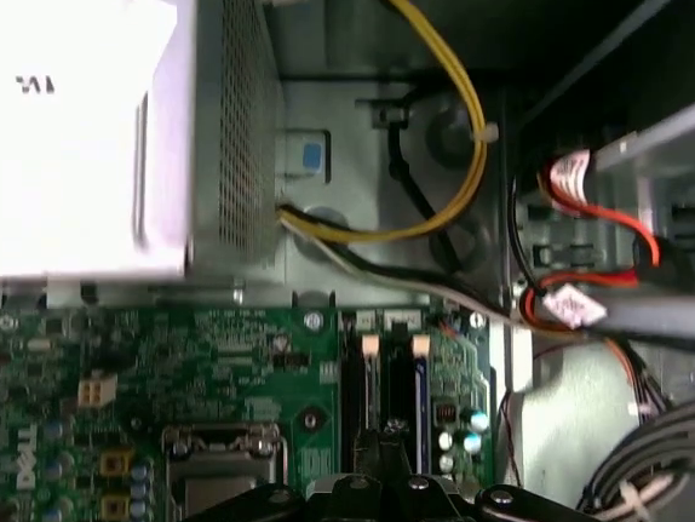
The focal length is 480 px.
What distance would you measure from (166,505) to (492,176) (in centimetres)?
20.7

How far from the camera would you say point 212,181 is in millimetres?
86

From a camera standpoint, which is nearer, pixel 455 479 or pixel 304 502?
pixel 304 502

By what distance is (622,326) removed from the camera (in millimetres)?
136

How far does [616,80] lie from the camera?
0.148m

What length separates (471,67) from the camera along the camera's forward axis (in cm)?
21.4

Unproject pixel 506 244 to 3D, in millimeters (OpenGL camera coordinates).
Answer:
(75, 8, -225)

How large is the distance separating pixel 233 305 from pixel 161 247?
0.145 meters

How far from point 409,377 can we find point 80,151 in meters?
0.160

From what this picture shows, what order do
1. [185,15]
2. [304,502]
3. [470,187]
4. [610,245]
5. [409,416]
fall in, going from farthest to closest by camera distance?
[610,245]
[409,416]
[470,187]
[304,502]
[185,15]

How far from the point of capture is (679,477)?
0.518 feet

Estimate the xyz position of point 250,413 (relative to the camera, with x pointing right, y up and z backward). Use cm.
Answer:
(-4.3, -6.7, -20.9)

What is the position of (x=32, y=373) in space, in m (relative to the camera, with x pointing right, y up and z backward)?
(-0.137, -0.049, -0.207)

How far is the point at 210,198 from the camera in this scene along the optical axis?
84mm

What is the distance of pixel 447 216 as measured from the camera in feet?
0.566

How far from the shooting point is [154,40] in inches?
2.91

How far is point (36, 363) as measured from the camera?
0.679ft

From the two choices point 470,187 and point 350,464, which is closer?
point 470,187

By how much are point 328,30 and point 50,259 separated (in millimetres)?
151

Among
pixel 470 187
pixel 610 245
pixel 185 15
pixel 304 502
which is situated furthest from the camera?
pixel 610 245

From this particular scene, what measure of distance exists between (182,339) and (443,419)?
0.389 feet

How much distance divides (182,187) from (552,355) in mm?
208
